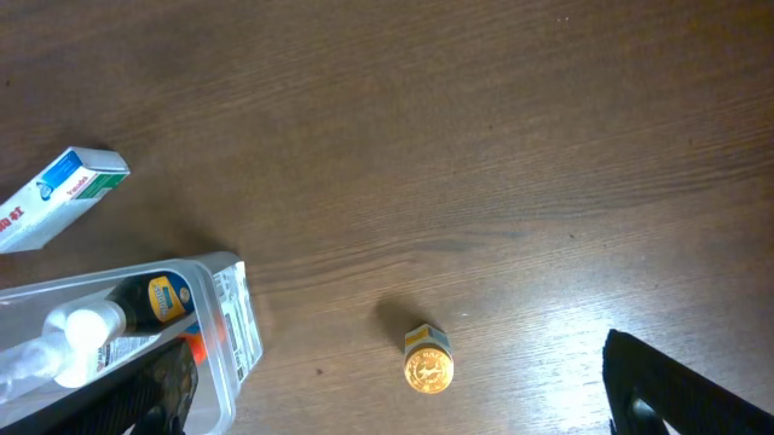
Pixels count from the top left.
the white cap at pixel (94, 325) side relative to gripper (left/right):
Left.
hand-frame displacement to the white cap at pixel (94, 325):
19.1 cm to the left, 10.1 cm down and 13.0 cm forward.
